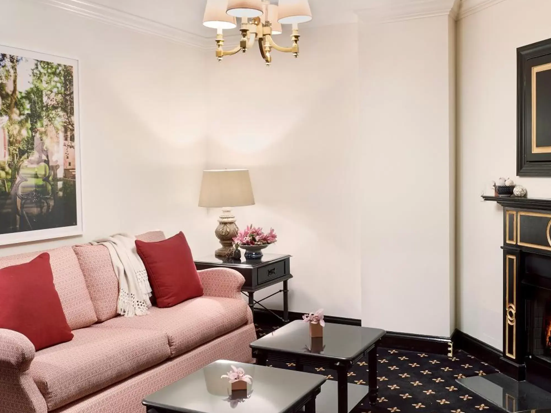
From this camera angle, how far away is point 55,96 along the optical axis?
3.94 m

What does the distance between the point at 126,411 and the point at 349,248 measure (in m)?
2.44

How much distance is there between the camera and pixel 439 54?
420 cm

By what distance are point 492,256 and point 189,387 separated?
2.44 meters

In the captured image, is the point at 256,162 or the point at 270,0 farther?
the point at 256,162

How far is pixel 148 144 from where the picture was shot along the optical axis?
4.79 m

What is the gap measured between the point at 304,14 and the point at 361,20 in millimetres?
1534

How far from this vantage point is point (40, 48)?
382 cm

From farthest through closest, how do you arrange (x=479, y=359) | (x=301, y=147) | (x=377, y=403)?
(x=301, y=147) → (x=479, y=359) → (x=377, y=403)

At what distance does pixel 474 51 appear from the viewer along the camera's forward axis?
415 centimetres

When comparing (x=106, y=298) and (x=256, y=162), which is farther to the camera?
(x=256, y=162)

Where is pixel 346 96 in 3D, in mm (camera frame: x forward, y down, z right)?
(4843, -950, 611)

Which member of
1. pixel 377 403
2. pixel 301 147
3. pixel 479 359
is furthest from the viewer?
pixel 301 147

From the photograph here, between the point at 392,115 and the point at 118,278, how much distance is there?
2.38 meters

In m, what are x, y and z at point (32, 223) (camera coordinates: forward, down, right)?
(3.81, 0.11, -1.59)

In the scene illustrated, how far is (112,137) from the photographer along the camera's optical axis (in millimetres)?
4442

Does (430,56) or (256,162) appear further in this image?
(256,162)

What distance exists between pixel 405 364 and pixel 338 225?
1.34m

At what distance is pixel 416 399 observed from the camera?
138 inches

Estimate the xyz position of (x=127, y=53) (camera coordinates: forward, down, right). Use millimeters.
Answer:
(4551, -1226, -1180)

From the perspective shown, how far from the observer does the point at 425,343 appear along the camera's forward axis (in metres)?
4.41

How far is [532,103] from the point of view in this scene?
362 cm

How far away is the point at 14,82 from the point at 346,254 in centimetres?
289
